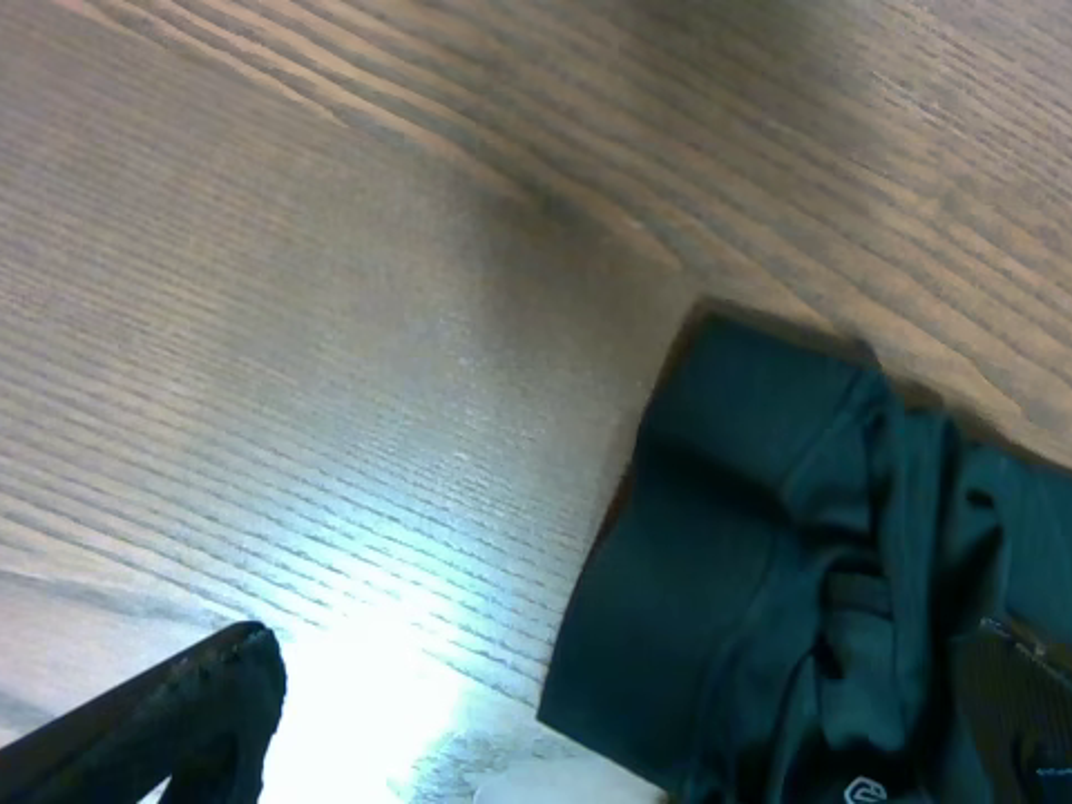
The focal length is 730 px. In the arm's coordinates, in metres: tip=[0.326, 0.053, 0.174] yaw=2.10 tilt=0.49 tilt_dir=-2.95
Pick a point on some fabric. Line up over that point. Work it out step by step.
Fabric: at (829, 532)
Where the gripper would land: (535, 492)
Offset right in the picture ≈ 0.115 m
Offset up in the picture ≈ -0.016 m
Picture right, in the arm's axes = (cos(yaw), sin(yaw)) = (cos(2.10), sin(2.10)) = (-0.505, 0.863)
Picture up, in the arm's axes = (-sin(yaw), cos(yaw)) = (-0.863, -0.505)
Move = offset right × picture right + offset up × picture up = 0.115 × (-0.505, 0.863) + (-0.016) × (-0.863, -0.505) = (-0.044, 0.107) m
New position = tip + move = (0.326, 0.053) + (-0.044, 0.107) = (0.282, 0.160) m
Distance to move = √((-0.044)² + 0.107²) = 0.116 m
Already lined up (within 0.02 m)? 0.116 ≥ 0.02, so no
